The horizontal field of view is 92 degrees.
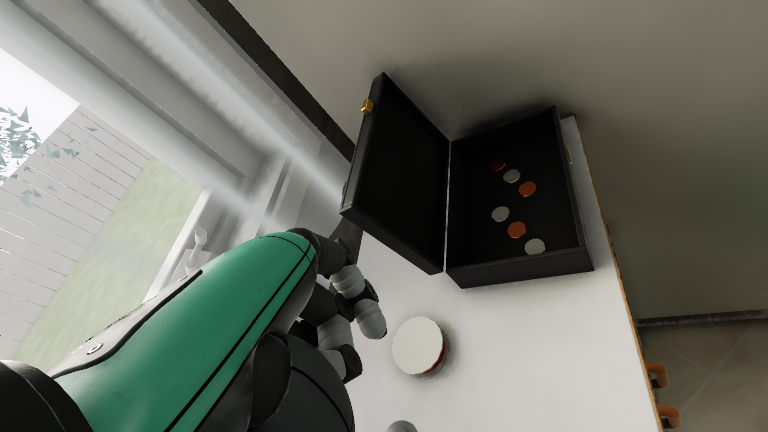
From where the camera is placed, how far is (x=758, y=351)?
0.977 metres

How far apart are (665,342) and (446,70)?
1.103 meters

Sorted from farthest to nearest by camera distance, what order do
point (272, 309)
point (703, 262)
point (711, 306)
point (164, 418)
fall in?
point (711, 306) → point (703, 262) → point (272, 309) → point (164, 418)

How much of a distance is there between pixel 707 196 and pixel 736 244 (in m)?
0.197

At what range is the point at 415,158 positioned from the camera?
53.4 cm

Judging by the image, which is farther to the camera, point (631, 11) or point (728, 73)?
point (728, 73)

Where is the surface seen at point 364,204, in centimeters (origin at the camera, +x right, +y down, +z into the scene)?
(-2.2, -1.3, 41.7)

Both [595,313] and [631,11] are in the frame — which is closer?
[595,313]

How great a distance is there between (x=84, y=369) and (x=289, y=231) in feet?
0.254

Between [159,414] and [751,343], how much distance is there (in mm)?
1419

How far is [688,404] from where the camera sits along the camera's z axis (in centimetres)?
99.4

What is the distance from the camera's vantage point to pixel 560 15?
0.451 meters

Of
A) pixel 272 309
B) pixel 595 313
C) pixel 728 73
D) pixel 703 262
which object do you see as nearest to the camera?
pixel 272 309

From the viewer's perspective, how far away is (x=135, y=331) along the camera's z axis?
8.0cm

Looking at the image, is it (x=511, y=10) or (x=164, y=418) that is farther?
(x=511, y=10)

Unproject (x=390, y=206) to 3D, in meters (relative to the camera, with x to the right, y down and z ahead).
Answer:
(0.008, -0.012, 0.452)

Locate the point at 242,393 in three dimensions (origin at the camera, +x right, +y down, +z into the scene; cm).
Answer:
(-3.1, 3.8, 8.0)

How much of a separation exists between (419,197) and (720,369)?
1084 mm

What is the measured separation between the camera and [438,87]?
1.813 feet

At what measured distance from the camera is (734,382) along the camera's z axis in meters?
0.970

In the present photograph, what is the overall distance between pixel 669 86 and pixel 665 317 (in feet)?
2.820

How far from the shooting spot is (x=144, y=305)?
0.095 m

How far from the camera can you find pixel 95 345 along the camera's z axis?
3.06 inches
